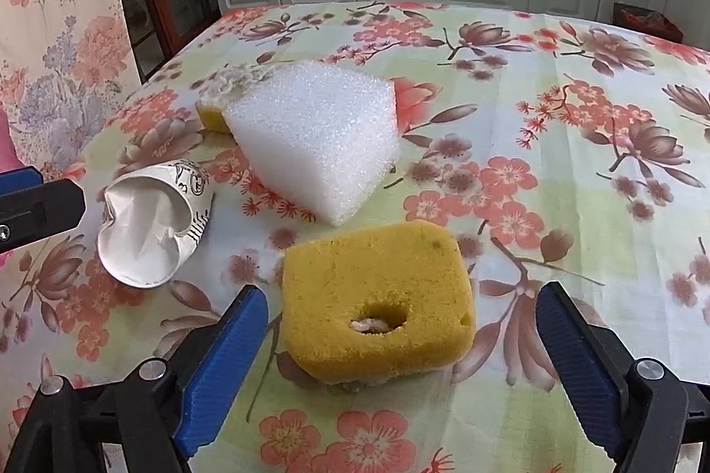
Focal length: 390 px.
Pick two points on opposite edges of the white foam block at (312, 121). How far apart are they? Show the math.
True size ≈ 8.0 cm
Edge pixels: (260, 84), (384, 174)
Size in pixels = sqrt((384 - 260)^2 + (174 - 84)^2) = 153 px
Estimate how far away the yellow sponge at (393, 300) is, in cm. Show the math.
True size ≈ 6.5 cm
Edge pixels: (281, 323), (469, 285)
Size in pixels = sqrt((469 - 281)^2 + (323 - 285)^2) = 192 px
Depth = focal length * true size / size in pixels = 390 * 6.5 / 192 = 13.2 cm
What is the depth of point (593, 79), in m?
0.270
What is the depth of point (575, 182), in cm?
20.0
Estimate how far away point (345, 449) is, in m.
0.119
